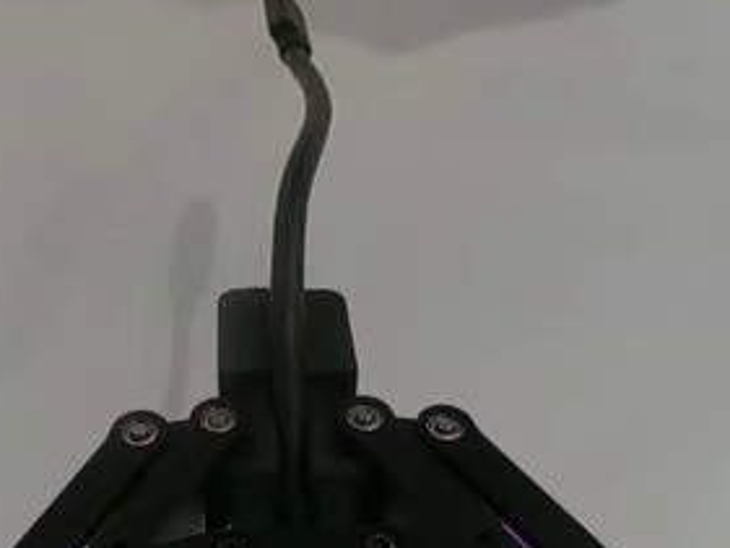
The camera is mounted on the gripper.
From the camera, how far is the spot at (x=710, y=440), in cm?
27.6 centimetres.
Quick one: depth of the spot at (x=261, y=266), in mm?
320 millimetres.
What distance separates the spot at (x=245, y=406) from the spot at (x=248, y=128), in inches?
8.2 inches.
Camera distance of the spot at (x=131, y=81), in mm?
364 millimetres.
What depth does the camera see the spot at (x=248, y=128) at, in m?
0.346 metres.
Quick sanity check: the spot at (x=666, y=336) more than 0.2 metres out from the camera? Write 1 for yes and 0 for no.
1
